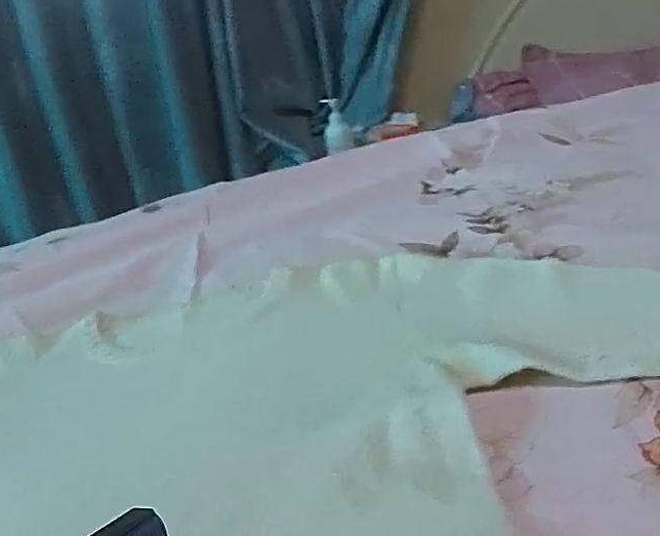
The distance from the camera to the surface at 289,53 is 1.79 meters.
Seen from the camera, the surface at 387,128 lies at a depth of 1.77 meters.
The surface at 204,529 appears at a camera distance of 0.38 meters.
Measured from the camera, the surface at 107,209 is 1.86 meters away.
